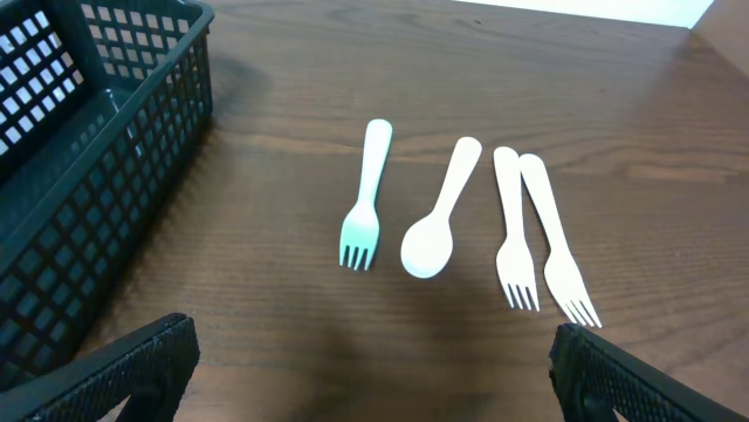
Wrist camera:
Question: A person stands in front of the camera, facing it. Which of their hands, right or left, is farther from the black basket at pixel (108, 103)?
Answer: Left

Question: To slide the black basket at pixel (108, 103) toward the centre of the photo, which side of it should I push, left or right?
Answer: Left

